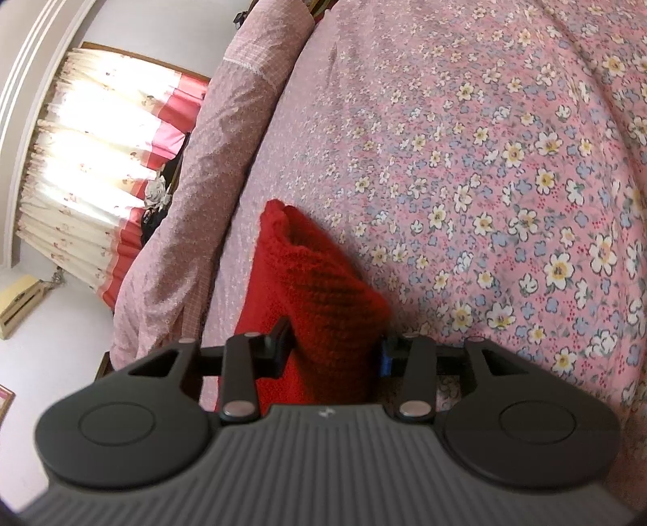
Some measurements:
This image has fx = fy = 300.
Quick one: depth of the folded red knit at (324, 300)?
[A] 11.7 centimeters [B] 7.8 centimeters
A
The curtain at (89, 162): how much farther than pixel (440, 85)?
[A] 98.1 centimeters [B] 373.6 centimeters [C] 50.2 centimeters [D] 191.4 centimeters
D
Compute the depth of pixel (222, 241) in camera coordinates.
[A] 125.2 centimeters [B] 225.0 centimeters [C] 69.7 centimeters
C
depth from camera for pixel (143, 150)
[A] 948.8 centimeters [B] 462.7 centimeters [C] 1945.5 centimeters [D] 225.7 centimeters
D
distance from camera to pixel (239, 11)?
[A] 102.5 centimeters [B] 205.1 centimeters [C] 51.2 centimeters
B
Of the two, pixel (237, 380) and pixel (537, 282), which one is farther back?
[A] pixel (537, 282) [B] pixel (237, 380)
A
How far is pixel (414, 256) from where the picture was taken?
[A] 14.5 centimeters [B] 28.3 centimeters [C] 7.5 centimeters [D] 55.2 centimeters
A
